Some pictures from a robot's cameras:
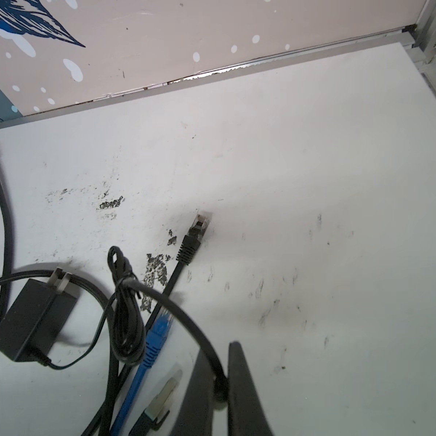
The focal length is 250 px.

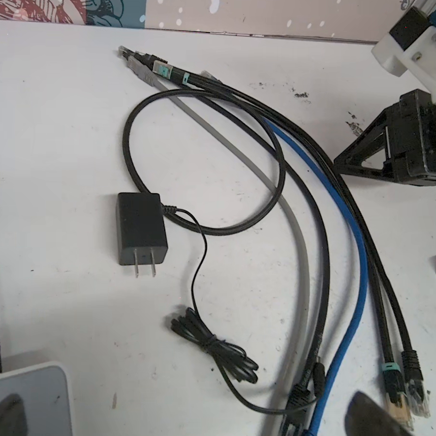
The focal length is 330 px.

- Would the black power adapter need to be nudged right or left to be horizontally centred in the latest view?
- right
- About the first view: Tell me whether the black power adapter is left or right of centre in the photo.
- left
